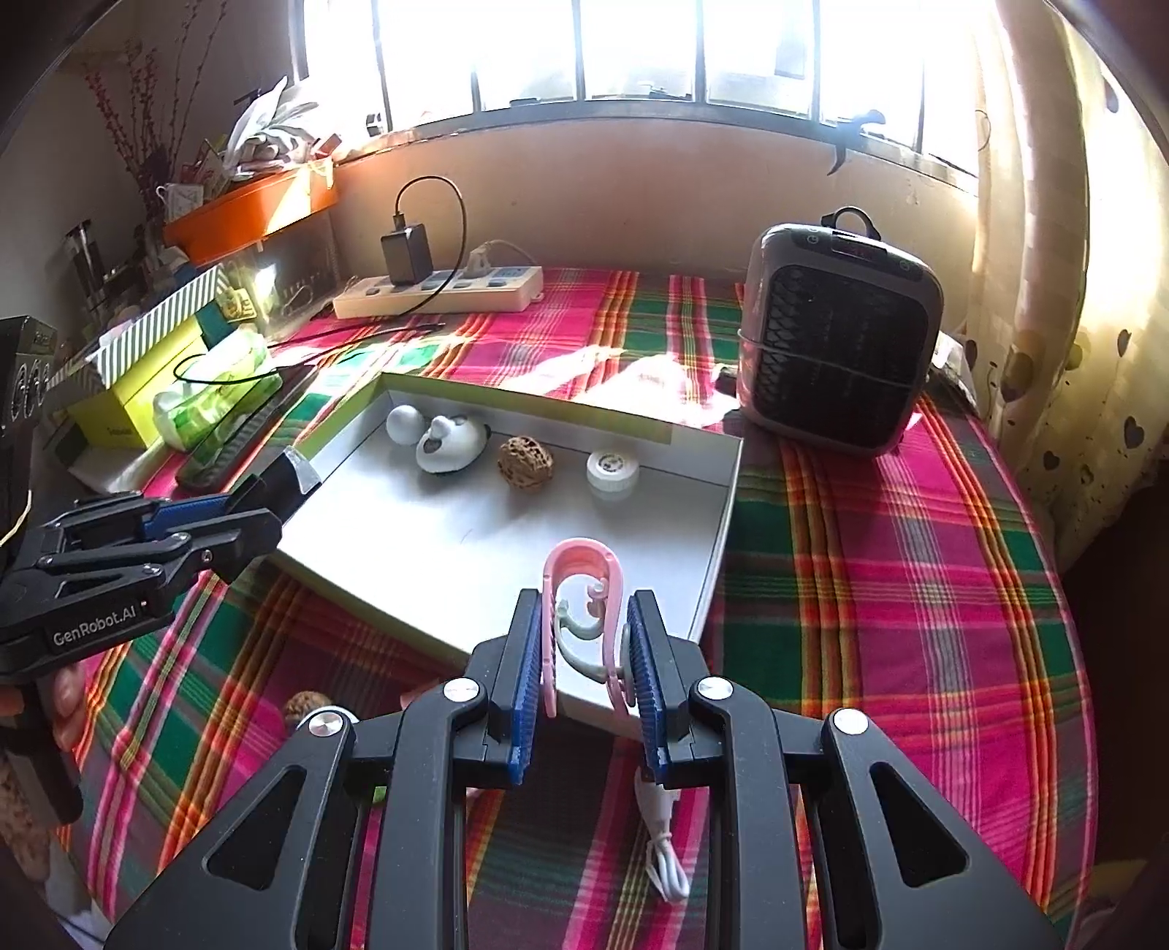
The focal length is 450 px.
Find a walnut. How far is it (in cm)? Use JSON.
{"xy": [525, 463], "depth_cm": 22.5}
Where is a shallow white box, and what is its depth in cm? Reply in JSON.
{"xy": [432, 559], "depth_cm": 21.6}
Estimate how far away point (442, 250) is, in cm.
54.6
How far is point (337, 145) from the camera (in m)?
0.419
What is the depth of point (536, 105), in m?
0.393
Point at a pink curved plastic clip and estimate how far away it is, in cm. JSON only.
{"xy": [578, 555], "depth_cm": 12.4}
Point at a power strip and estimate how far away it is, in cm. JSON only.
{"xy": [505, 288], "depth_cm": 40.7}
